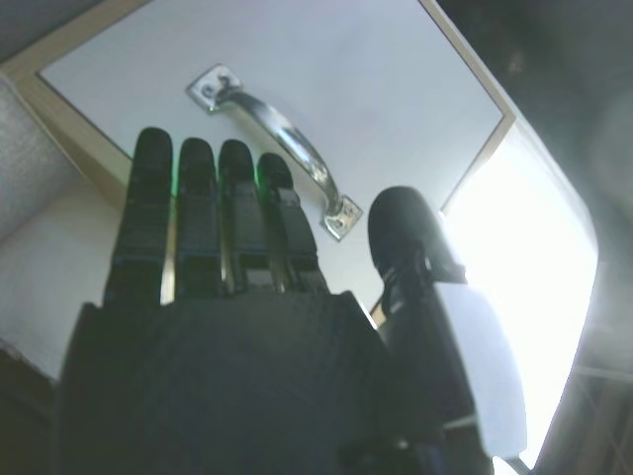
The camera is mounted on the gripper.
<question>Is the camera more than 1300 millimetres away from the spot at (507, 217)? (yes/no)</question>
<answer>No.</answer>
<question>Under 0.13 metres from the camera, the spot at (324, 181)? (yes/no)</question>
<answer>No.</answer>
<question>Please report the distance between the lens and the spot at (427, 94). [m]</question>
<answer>Around 0.263 metres.</answer>
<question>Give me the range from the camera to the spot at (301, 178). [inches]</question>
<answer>Around 8.0 inches.</answer>
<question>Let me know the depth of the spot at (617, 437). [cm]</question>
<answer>Around 182.0 centimetres.</answer>
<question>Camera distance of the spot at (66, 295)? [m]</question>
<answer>Around 0.303 metres.</answer>
